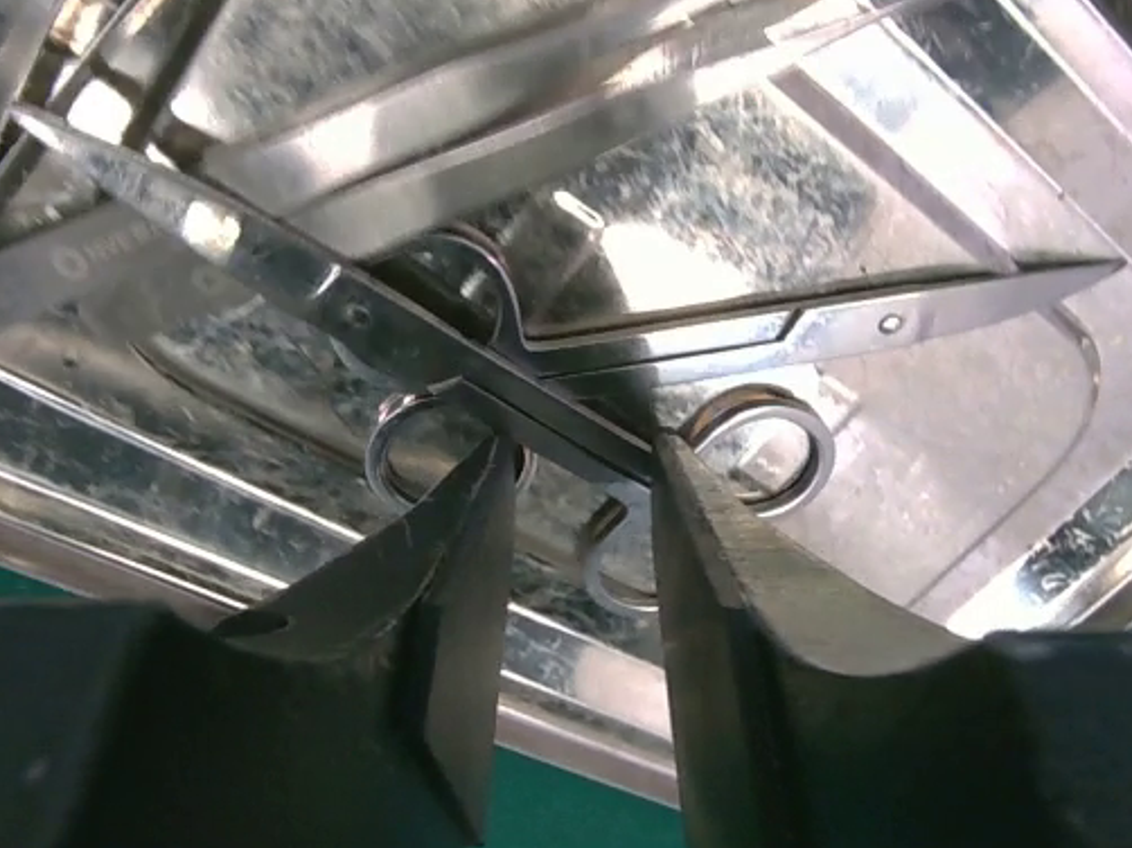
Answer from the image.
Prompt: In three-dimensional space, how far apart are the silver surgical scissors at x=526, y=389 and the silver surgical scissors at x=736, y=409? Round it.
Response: roughly 4 cm

